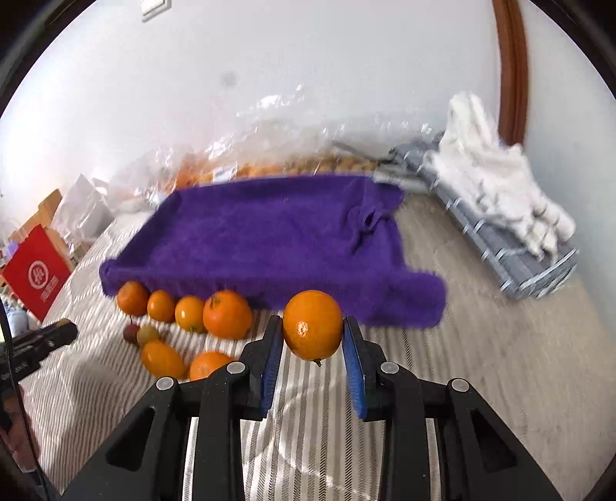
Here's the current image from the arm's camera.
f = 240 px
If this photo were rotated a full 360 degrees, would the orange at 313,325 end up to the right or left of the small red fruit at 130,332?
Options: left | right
right
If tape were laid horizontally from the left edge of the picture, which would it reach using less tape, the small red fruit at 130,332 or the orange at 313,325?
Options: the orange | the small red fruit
the small red fruit
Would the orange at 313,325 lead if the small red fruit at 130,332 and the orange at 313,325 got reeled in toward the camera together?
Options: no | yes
yes
